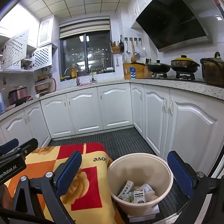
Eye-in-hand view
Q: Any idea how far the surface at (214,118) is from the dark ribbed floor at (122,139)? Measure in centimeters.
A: About 118.0 centimeters
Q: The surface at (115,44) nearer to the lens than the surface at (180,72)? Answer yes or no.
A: No
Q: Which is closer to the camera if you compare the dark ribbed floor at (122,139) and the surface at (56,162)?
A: The surface at (56,162)
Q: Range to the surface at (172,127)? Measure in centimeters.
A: About 62.5 centimeters
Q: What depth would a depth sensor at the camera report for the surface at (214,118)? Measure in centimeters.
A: About 28.5 centimeters
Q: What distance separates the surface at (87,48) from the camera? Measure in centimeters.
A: About 185.9 centimeters
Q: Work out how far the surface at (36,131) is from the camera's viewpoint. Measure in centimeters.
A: About 114.5 centimeters
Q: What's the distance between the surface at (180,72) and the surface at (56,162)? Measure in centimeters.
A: About 102.9 centimeters
